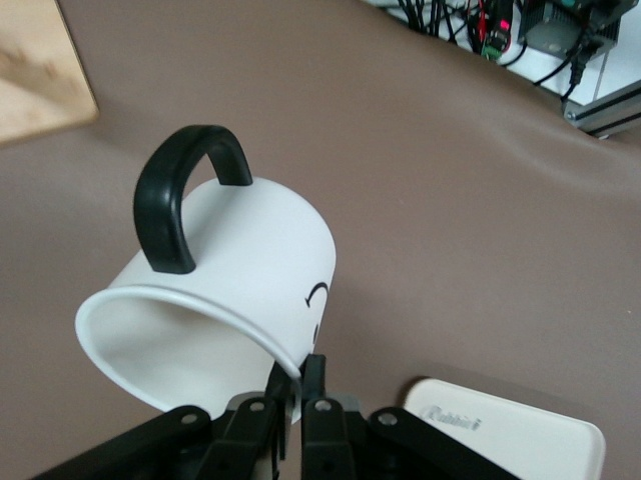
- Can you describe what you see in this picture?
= My black gripper is at the rim of a white mug with a black handle, above a brown surface with a white rounded object, part of a wooden board, and some cables and electronics near the edges.
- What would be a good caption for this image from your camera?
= A robot gripper at the rim of a tilted white mug over a brown surface.
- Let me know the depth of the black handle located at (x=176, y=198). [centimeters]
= 11.7
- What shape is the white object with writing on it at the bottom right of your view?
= It is a flat rectangle with rounded corners.
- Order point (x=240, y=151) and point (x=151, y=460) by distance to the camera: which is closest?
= point (x=151, y=460)
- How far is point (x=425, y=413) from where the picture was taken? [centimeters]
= 49.4
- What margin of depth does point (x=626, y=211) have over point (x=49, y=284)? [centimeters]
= 15.8
